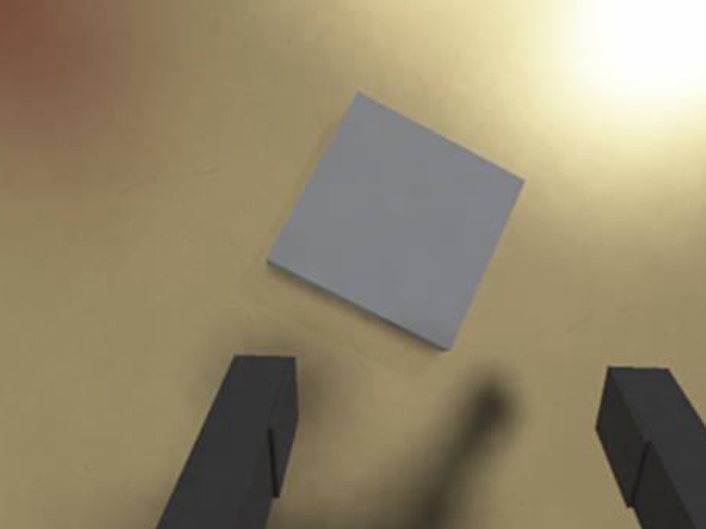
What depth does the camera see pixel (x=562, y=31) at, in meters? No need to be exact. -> Measured from the camera, pixel (x=562, y=31) is 0.17 m away.
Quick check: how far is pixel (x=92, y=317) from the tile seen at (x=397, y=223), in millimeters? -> The real-world distance between pixel (x=92, y=317) and the tile seen at (x=397, y=223) is approximately 72 mm.
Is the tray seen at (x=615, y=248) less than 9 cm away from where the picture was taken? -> No
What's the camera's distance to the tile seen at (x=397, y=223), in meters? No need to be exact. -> Seen from the camera, the tile seen at (x=397, y=223) lies at a depth of 0.15 m.
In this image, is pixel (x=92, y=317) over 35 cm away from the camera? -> No
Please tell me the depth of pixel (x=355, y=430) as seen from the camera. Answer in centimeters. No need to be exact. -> The estimated depth of pixel (x=355, y=430) from the camera is 15 cm.
